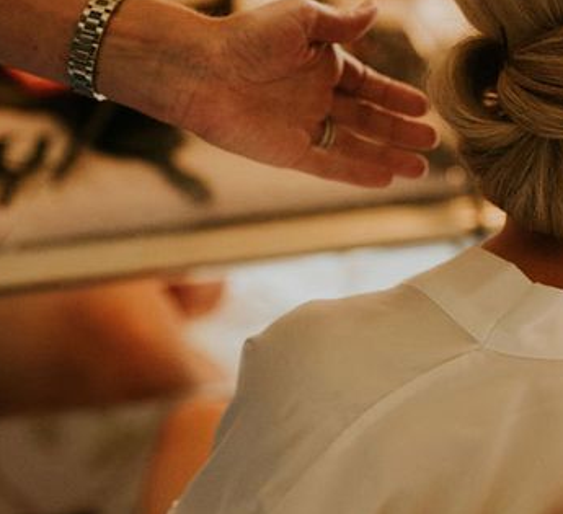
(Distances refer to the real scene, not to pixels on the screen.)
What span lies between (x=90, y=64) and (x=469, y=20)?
0.31 meters

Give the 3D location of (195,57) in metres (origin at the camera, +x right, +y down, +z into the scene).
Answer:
(-0.06, -0.14, 1.13)

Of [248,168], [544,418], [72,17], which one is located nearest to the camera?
[544,418]

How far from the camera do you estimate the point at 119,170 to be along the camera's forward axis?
1.60 m

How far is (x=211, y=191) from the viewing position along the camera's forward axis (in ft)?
5.19

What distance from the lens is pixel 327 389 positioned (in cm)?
84

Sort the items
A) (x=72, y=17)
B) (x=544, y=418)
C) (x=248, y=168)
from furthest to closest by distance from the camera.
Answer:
1. (x=248, y=168)
2. (x=72, y=17)
3. (x=544, y=418)

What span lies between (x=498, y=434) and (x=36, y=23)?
19.3 inches

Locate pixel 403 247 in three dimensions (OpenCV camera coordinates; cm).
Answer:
(12, -1, 155)

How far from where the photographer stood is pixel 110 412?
6.02ft

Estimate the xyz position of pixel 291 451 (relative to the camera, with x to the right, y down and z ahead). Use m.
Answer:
(0.01, 0.11, 0.84)

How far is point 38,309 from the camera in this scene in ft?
6.44

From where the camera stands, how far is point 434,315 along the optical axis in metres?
0.86

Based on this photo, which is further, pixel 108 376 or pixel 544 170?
pixel 108 376

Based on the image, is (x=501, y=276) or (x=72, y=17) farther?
(x=72, y=17)

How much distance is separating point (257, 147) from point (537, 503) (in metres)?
0.44

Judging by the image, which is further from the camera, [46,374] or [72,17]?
[46,374]

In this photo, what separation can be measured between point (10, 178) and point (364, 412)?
2.71ft

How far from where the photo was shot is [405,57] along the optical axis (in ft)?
5.70

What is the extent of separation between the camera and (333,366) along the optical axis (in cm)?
84

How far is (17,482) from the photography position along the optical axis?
5.99ft

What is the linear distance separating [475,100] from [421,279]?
0.12 meters

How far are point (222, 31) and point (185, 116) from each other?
0.07m
